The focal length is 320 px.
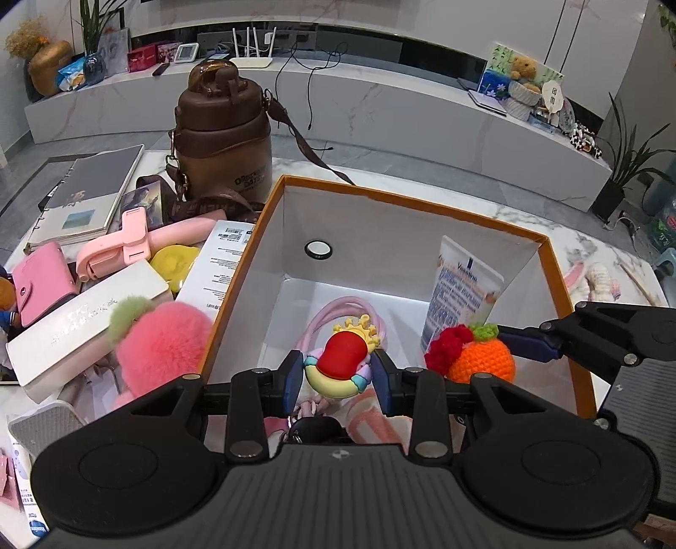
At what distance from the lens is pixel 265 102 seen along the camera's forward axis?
0.930ft

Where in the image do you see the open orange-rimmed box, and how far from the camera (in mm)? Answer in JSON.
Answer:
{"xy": [549, 270], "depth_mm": 201}

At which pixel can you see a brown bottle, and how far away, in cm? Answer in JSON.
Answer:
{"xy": [224, 135], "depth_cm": 26.0}

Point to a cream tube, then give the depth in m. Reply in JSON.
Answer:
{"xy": [463, 292], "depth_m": 0.188}

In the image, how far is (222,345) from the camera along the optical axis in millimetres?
144

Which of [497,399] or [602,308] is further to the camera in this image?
[602,308]

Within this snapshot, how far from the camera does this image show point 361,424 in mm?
170

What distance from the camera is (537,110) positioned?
106.0cm

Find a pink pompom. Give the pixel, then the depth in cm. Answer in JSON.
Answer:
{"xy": [163, 342], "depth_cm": 17.7}

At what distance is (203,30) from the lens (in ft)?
3.374

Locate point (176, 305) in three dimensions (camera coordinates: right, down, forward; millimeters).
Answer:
(-115, 16, 200)

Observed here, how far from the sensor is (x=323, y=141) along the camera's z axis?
1241 mm

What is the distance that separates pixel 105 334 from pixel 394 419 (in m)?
0.207

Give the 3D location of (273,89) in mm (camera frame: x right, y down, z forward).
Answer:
(-266, -769, 1067)

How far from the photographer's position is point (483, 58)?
1.041 meters

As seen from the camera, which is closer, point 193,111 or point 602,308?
point 602,308

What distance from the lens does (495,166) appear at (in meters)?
1.216

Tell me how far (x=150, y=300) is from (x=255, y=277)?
9.4 cm

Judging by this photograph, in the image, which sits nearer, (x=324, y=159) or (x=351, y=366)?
(x=351, y=366)

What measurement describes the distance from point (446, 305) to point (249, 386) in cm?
15.3

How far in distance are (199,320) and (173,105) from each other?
1.394 m
